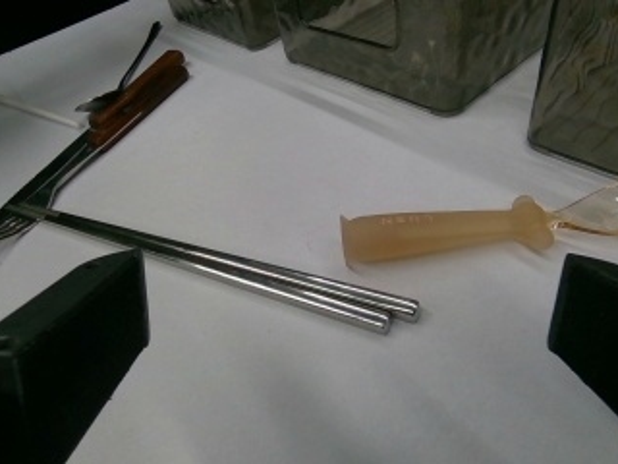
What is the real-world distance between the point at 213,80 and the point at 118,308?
10.80 inches

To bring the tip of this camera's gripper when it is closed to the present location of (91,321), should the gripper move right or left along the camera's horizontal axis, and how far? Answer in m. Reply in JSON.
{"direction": "left", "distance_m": 0.045}

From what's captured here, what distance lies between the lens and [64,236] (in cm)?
22.5

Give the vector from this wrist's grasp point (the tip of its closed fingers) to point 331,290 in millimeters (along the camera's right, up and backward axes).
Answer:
(1, -15, -54)

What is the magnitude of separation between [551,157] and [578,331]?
13.8 cm

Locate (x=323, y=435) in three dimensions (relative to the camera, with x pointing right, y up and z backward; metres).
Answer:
(0.005, -0.065, -0.132)

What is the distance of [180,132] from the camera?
10.81 inches

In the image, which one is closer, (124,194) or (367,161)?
(367,161)

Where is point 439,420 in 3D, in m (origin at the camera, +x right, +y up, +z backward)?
(0.040, -0.058, -0.129)

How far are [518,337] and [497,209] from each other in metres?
0.06

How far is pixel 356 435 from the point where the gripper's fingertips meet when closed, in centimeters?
5.8

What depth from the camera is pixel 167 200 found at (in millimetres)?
229

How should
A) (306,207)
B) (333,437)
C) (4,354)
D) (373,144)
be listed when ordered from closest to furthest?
(4,354) → (333,437) → (306,207) → (373,144)

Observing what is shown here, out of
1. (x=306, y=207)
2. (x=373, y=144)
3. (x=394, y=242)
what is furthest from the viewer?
(x=373, y=144)

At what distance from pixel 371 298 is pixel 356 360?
0.081 feet

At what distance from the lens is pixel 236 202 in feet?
0.71

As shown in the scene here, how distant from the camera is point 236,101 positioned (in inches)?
11.32

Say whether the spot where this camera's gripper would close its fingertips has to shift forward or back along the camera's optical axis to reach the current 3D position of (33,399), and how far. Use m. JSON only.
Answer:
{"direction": "back", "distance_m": 0.054}

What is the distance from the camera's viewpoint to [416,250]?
16.7 cm

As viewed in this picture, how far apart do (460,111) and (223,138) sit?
139 mm

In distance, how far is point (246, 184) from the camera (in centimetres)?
22.5

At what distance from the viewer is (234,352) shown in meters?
0.16

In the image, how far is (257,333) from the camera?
0.16 meters

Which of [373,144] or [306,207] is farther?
[373,144]

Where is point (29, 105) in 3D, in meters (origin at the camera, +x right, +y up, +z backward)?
(-0.240, 0.109, -0.355)

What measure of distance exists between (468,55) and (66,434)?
0.22 meters

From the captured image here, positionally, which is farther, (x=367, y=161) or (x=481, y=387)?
(x=367, y=161)
